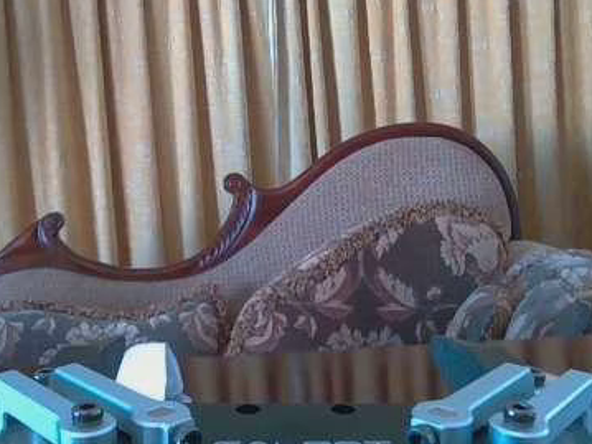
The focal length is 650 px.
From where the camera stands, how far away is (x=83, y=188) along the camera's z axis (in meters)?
2.434

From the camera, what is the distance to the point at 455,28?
96.61 inches

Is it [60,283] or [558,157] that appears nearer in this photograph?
[60,283]

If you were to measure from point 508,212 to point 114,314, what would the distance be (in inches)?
45.39

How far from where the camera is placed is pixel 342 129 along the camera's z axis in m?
2.464

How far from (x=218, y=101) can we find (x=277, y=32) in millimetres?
339

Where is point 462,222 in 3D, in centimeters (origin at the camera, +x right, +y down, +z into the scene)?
(41.7, -0.1, 166.5)

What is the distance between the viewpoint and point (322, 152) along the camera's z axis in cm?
244.1

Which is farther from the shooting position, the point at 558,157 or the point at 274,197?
the point at 558,157

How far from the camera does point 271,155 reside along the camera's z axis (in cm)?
243.1

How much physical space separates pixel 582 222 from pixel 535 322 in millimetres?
1523

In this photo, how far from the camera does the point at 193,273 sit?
1902mm

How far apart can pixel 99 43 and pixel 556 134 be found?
1.758m

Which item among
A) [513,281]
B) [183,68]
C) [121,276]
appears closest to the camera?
[513,281]

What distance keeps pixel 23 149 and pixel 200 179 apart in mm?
697

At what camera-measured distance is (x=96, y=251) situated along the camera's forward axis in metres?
2.450

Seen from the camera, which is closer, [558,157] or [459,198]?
[459,198]

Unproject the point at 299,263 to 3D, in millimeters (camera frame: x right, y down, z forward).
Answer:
(6, 109, 1739)

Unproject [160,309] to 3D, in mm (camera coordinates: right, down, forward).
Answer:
(-366, 236, 1731)

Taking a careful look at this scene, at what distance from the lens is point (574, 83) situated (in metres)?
2.502

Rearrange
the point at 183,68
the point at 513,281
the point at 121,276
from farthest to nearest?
1. the point at 183,68
2. the point at 121,276
3. the point at 513,281

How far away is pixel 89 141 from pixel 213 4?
0.698m

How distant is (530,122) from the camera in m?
2.490
